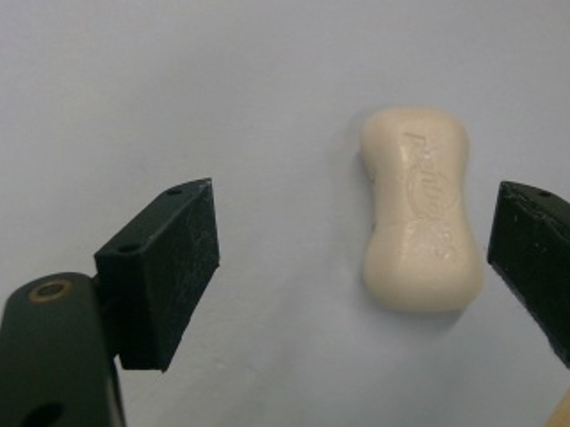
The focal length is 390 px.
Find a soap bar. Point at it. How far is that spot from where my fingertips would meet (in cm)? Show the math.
Where the fingertips would meet: pixel (346, 196), depth ≈ 10.8 cm
Soap bar: pixel (423, 262), depth ≈ 15.3 cm
Ahead = object depth − fingertip depth = 15.3 − 10.8 = 4.5 cm
Right of the fingertips ≈ 3.2 cm
Down from the fingertips ≈ 2.4 cm
Total distance = √(ahead² + right² + down²) = √(4.5² + 3.2² + 2.4²) = 6.0 cm
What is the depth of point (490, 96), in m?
0.217
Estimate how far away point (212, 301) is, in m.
0.171
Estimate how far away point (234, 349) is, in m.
0.166
